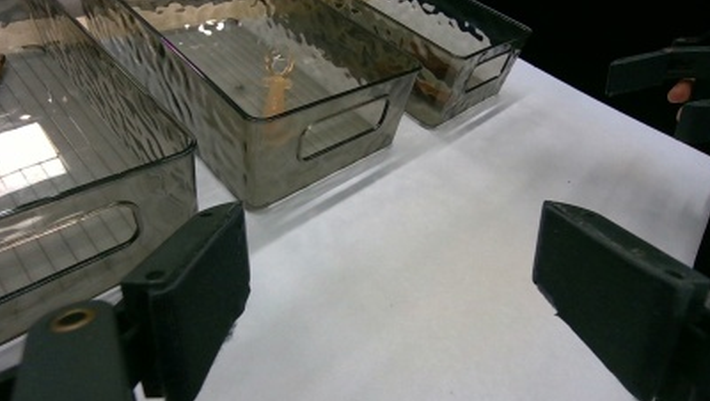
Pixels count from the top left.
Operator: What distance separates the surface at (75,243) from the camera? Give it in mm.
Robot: 214 mm
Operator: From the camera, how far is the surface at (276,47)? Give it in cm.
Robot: 40.8 cm
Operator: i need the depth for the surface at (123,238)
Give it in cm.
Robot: 22.2 cm
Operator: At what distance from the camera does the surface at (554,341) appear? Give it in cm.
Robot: 23.8 cm
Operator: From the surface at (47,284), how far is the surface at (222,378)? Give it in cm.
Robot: 8.8 cm
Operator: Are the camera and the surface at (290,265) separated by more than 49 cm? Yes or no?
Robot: no
